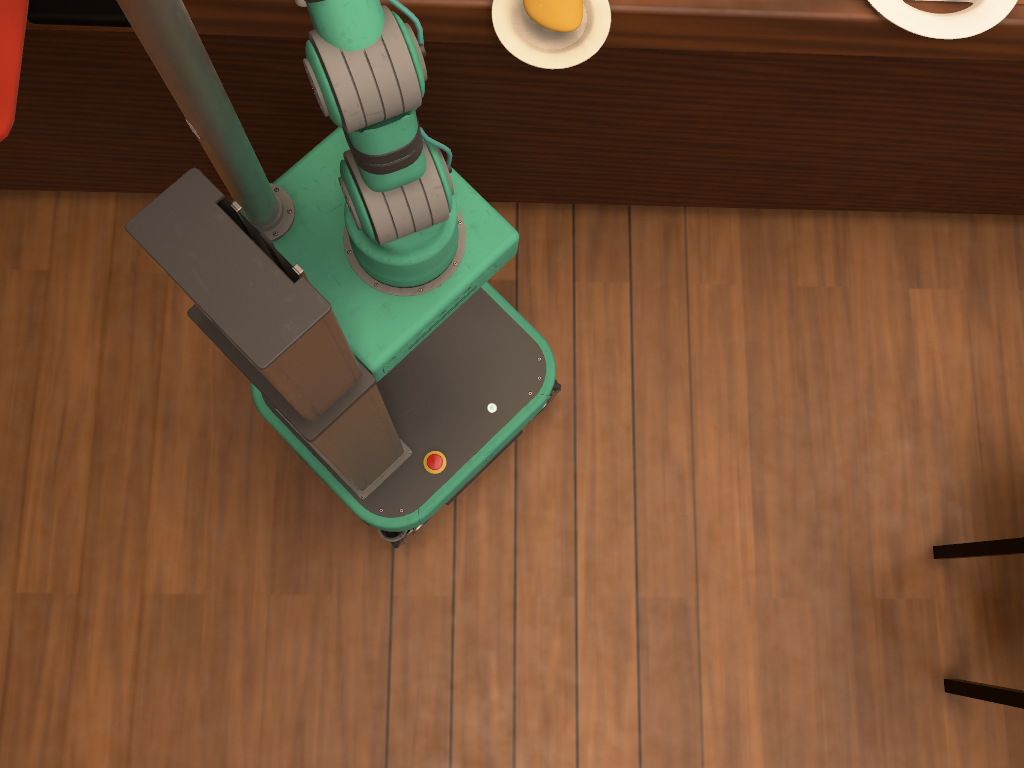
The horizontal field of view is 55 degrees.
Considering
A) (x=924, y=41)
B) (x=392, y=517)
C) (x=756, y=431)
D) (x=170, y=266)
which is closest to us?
(x=170, y=266)

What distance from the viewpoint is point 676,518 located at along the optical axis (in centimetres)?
228.1

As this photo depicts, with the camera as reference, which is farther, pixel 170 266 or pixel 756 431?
pixel 756 431

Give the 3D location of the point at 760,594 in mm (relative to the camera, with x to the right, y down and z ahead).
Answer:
(575, 487, 2254)

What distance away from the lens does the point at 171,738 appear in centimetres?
212.8

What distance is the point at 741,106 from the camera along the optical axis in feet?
6.189

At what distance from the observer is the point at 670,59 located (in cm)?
172.2

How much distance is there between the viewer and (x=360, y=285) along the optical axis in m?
1.363

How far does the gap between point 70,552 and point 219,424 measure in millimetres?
431

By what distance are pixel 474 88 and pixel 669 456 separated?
979 millimetres

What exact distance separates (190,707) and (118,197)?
121.7cm

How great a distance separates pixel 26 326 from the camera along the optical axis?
7.551 feet

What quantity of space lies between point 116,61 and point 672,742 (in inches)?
70.64

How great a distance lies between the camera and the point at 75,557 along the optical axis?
86.51 inches

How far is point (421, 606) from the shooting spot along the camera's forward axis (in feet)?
7.256

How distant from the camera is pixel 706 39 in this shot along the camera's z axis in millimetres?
1551

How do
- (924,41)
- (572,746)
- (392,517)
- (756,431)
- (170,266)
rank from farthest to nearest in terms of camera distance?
(756,431)
(572,746)
(392,517)
(924,41)
(170,266)

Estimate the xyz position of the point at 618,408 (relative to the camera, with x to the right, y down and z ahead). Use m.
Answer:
(0.255, 0.059, 2.329)

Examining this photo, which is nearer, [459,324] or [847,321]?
[459,324]

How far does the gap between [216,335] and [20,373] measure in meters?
1.207

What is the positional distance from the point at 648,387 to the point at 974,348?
32.31 inches

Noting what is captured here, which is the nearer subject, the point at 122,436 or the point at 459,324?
the point at 459,324

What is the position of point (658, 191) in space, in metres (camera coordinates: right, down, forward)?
(0.344, -0.452, 2.289)
